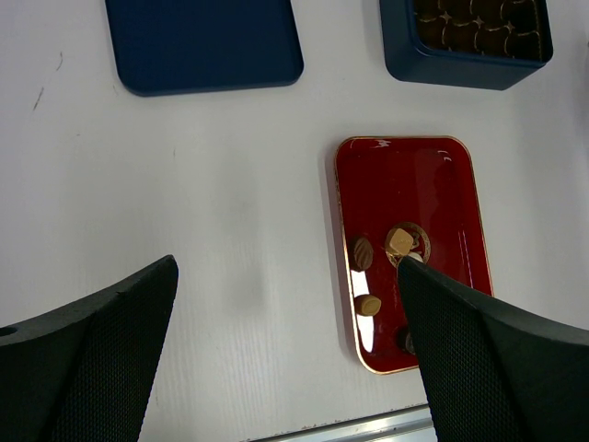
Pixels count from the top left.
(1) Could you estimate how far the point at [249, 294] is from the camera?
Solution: 34 centimeters
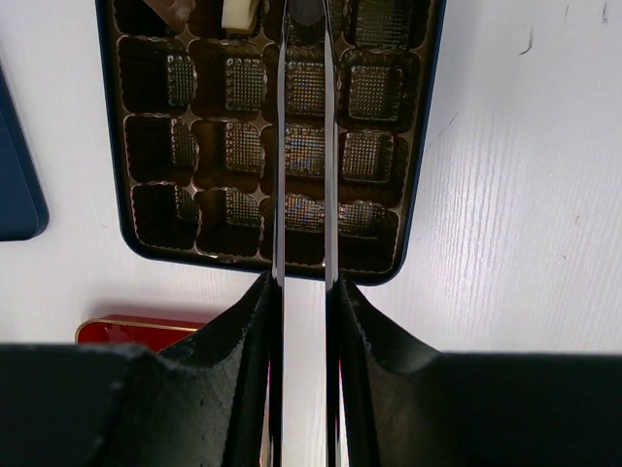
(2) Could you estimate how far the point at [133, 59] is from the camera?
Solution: 22 centimeters
